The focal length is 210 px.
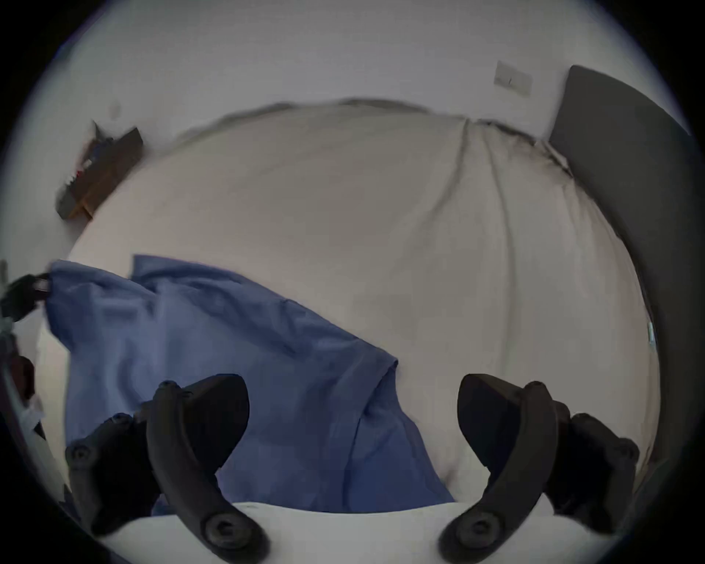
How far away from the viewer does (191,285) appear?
161mm

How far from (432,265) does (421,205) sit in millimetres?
77

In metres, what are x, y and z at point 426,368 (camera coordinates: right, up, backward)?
(0.048, -0.055, -0.121)

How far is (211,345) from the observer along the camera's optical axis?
130 millimetres

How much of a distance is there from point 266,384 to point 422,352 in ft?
0.340

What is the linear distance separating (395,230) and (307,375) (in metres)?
0.139

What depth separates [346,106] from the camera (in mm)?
434

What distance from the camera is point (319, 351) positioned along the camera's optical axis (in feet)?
0.430

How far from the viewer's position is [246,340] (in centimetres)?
13.4

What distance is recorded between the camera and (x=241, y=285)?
0.516 ft

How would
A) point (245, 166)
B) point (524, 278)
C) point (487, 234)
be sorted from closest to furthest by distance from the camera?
1. point (524, 278)
2. point (487, 234)
3. point (245, 166)

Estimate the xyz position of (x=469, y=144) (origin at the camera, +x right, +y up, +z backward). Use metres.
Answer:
(0.224, 0.266, -0.302)

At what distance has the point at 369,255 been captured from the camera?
0.168m

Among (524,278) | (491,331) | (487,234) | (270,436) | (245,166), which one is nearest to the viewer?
(270,436)

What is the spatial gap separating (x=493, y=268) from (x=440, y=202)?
91mm

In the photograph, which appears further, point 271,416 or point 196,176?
point 196,176

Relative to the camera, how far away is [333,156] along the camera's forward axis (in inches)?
10.27

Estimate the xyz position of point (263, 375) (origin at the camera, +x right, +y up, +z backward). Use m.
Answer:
(-0.058, -0.061, -0.121)

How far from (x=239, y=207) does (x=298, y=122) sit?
317 mm

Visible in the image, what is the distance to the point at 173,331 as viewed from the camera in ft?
0.431

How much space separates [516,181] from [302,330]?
1.210ft

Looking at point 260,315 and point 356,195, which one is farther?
point 356,195

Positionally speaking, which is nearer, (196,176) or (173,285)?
(173,285)
